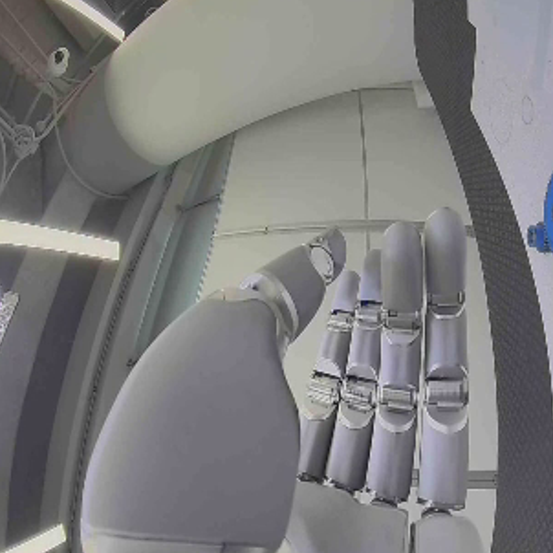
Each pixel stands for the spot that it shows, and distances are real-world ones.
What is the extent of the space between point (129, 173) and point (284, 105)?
1.098m

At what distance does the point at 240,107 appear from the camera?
4.340 ft

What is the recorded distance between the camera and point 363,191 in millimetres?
1190

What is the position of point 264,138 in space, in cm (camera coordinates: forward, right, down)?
(165.3, -8.0, -76.4)

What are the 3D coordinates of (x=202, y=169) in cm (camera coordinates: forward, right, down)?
(218.5, -66.4, -79.7)

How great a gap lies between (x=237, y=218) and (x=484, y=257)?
1250mm

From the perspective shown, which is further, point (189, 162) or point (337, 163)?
point (189, 162)

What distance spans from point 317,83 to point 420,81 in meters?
0.544

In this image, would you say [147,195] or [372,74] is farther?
[147,195]

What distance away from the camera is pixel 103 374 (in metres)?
1.149

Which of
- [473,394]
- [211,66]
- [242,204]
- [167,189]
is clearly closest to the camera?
[473,394]

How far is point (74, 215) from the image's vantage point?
4.600ft

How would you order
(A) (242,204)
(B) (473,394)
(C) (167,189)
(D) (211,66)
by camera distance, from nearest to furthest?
(B) (473,394), (D) (211,66), (A) (242,204), (C) (167,189)

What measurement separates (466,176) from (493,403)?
2.437ft

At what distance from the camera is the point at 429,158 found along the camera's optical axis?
1.139 m

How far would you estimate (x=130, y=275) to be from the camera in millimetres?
1494

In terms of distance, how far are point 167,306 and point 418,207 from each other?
60.86 inches

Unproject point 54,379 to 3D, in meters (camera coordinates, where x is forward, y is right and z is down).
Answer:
(0.999, -1.240, 0.390)

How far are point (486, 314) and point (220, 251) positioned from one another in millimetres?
1281

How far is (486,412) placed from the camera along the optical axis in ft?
2.139

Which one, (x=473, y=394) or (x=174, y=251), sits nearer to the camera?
(x=473, y=394)

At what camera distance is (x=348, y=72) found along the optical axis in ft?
3.705

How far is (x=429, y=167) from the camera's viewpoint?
1.118m
